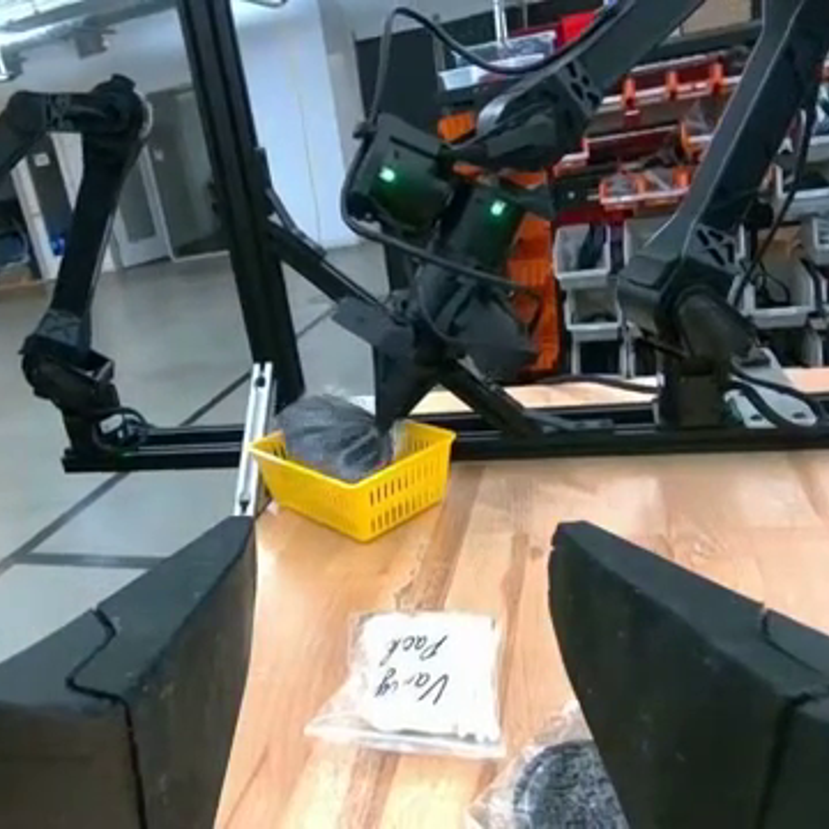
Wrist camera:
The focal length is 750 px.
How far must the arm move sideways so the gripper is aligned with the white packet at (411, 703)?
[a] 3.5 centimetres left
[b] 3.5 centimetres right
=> b
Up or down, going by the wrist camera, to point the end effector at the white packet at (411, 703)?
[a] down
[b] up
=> a
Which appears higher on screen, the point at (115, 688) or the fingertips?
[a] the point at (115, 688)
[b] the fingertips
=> b
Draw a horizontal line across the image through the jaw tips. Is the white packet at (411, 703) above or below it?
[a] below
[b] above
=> a
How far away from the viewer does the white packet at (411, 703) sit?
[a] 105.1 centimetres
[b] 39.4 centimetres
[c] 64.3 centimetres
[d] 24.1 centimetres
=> b
